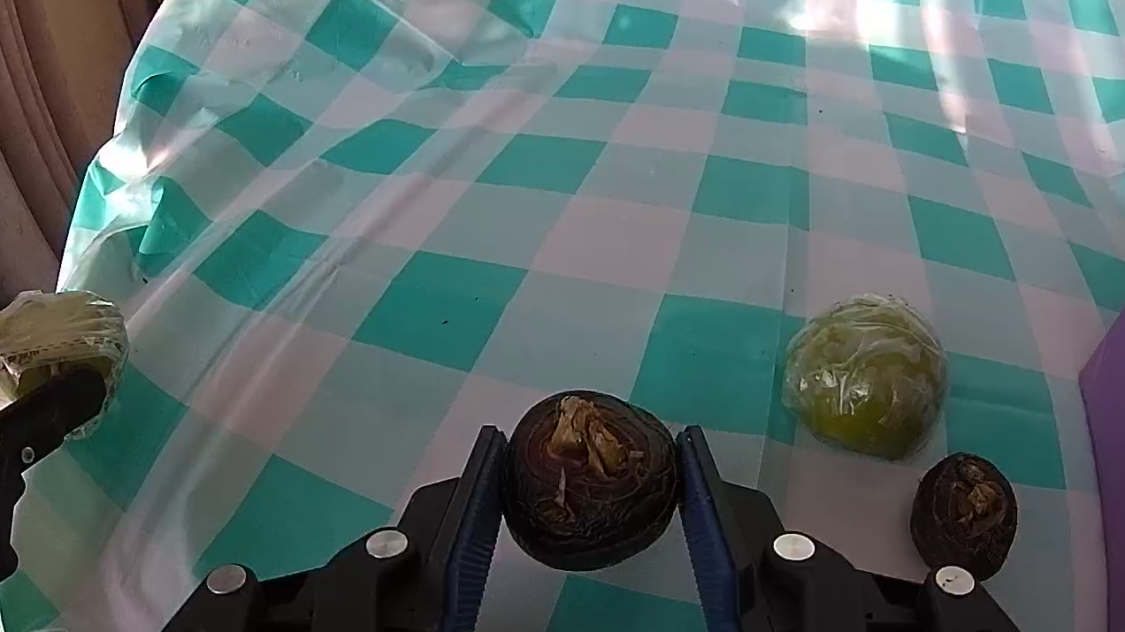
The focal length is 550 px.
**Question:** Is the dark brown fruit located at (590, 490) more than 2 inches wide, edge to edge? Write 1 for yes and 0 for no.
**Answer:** 0

